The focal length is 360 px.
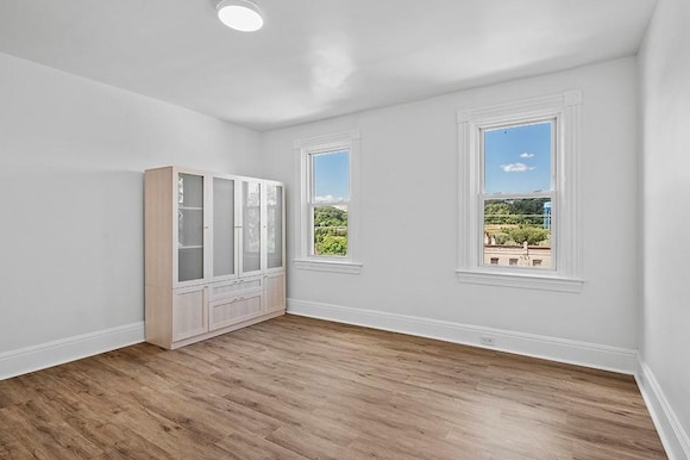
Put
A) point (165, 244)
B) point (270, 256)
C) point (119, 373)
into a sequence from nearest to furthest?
point (119, 373) < point (165, 244) < point (270, 256)

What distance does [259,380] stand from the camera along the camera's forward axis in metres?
2.90

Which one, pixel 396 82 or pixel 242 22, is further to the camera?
pixel 396 82

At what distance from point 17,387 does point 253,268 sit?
2316mm

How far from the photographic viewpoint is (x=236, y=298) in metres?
4.25

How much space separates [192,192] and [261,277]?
1.37 m

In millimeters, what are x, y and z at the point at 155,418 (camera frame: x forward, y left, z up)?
(2337, 1212, -1204)

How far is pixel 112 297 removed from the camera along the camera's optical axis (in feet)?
12.0

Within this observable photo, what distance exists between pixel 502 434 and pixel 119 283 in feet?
12.0

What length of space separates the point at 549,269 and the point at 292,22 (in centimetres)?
304

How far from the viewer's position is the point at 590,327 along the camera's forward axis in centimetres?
311

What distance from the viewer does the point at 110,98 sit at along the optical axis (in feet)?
11.9

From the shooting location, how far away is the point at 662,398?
6.99 ft

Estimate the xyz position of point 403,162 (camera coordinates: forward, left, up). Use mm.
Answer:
(4081, -668, 764)

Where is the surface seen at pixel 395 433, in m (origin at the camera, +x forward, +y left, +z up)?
(2.16, -0.30, -1.20)

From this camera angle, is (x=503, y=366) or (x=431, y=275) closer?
(x=503, y=366)

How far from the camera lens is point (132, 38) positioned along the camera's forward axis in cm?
269

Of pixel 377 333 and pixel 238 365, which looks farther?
pixel 377 333

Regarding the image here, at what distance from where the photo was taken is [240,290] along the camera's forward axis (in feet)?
14.2

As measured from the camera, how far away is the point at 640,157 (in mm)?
2779

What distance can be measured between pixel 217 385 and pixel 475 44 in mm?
3301

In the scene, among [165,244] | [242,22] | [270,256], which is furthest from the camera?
[270,256]

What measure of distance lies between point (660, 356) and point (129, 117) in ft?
16.0
